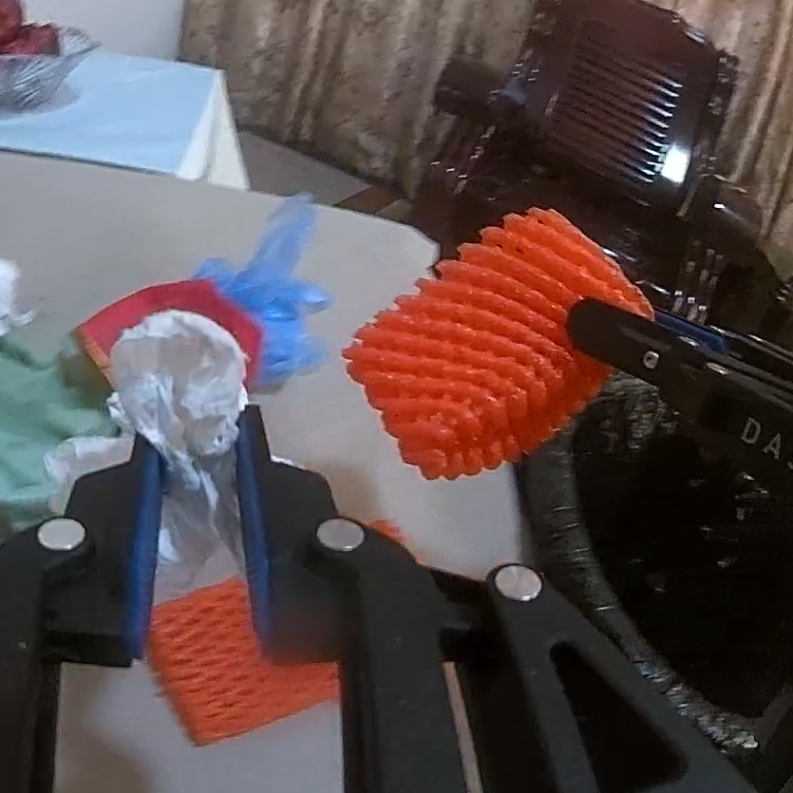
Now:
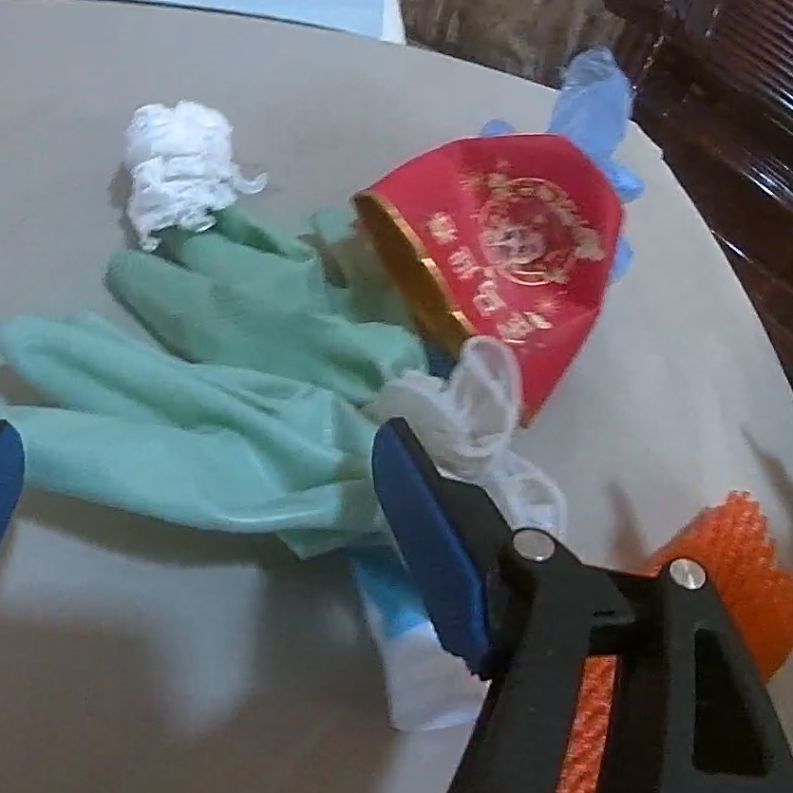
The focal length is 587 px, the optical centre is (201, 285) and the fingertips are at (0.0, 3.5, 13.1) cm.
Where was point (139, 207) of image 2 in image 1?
out of view
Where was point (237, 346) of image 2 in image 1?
out of view
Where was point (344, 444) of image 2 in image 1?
[39, 477]
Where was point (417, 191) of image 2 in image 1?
[111, 327]
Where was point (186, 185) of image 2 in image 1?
out of view
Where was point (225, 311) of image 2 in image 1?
out of view
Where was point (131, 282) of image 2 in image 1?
out of view
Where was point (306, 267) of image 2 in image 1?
[46, 374]
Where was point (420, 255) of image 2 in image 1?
[105, 369]
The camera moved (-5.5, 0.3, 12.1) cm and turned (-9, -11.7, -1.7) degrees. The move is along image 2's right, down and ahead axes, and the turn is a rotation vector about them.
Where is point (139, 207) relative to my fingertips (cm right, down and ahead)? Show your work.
In image 1: out of view, so can't triangulate
Depth by eye ≈ 22.4 cm
Right of the camera = (x − centre x) × depth / focal length = (139 − 201) × 22.4 / 587 = -2.4 cm
Down from the camera = (y − centre y) × depth / focal length = (207 − 285) × 22.4 / 587 = -3.0 cm
Offset = (right, down, depth) − fingertips = (-2.4, -3.0, 22.4) − (0.0, 3.5, 13.1) = (-2.4, -6.5, 9.3) cm
Is that point where the fingertips would close? no
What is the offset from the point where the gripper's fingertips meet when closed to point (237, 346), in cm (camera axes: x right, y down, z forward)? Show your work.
In image 1: out of view, so can't triangulate
Depth by eye ≈ 17.7 cm
Right of the camera = (x − centre x) × depth / focal length = (237 − 201) × 17.7 / 587 = 1.1 cm
Down from the camera = (y − centre y) × depth / focal length = (346 − 285) × 17.7 / 587 = 1.8 cm
Offset = (right, down, depth) − fingertips = (1.1, 1.8, 17.7) − (0.0, 3.5, 13.1) = (1.1, -1.7, 4.6) cm
Is that point where the fingertips would close? no
